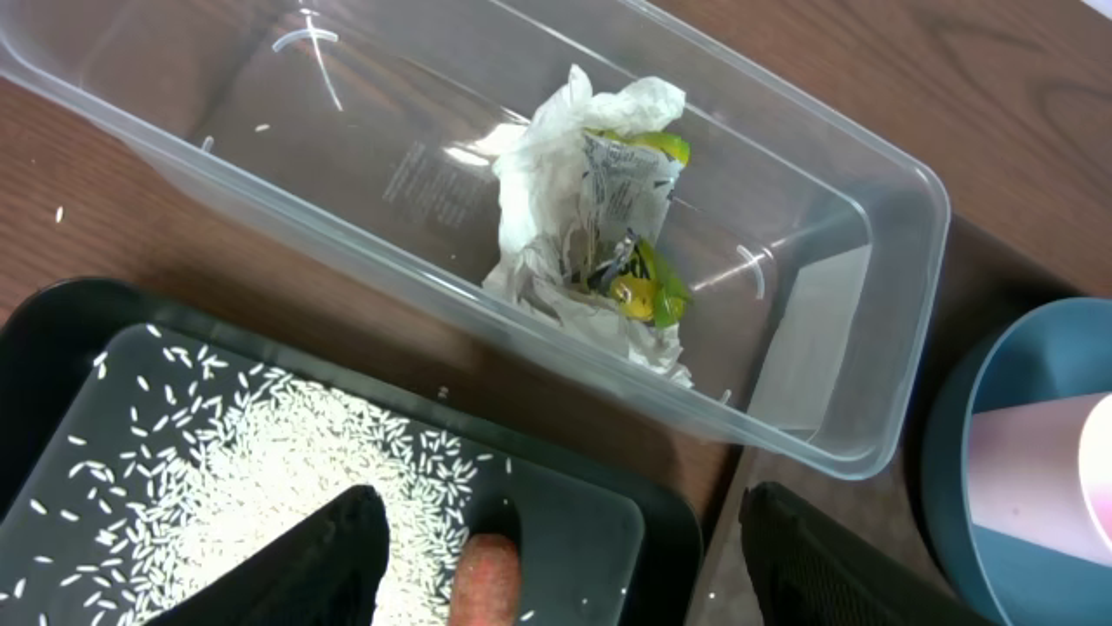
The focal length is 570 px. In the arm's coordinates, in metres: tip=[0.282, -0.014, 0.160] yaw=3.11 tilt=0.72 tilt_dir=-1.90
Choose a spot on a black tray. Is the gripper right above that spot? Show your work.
Black tray: at (66, 322)
Spot straight below the gripper: (466, 469)
Offset right in the picture ≈ -0.155 m
Offset up in the picture ≈ 0.054 m
Picture right, in the arm's axes = (cos(yaw), sin(yaw)) = (cos(3.11), sin(3.11)) = (-1.000, 0.032)
Picture up, in the arm's axes = (-sin(yaw), cos(yaw)) = (-0.032, -1.000)
Move = offset right · picture right + offset up · picture up = -0.155 · (-1.000, 0.032) + 0.054 · (-0.032, -1.000) = (0.153, -0.059) m
Goal = tip + move = (0.282, -0.014) + (0.153, -0.059) = (0.435, -0.073) m
Length of the move = √(0.153² + (-0.059)²) = 0.164 m
Lined up (within 0.02 m)? 0.164 ≥ 0.02, so no
